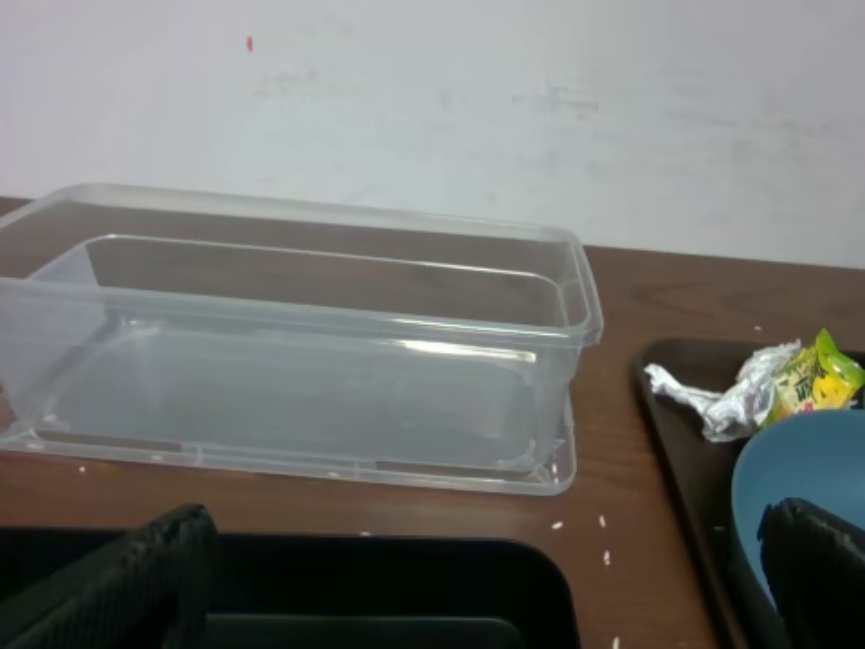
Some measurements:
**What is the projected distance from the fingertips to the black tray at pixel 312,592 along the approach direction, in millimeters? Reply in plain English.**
The remaining forward travel before the fingers are even with the black tray at pixel 312,592 is 95 mm.

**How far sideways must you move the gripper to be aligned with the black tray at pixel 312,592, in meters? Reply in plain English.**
Centering the tool tip on the black tray at pixel 312,592 calls for a sideways translation of 0.070 m to the left.

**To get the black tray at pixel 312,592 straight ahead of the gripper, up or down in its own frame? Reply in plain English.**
For pointing at the black tray at pixel 312,592, the required vertical shift in the gripper's own frame is down.

